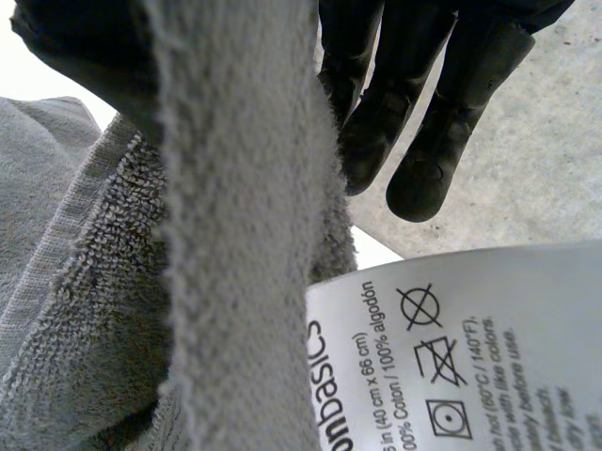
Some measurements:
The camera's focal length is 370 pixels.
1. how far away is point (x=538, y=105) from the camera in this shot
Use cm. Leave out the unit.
52.7
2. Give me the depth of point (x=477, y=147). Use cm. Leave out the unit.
57.4
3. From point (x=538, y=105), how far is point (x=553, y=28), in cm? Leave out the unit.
10.2
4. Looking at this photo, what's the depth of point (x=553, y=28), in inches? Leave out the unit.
20.0
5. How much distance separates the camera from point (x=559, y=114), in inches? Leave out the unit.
20.3
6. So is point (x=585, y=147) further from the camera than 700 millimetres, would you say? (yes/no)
No
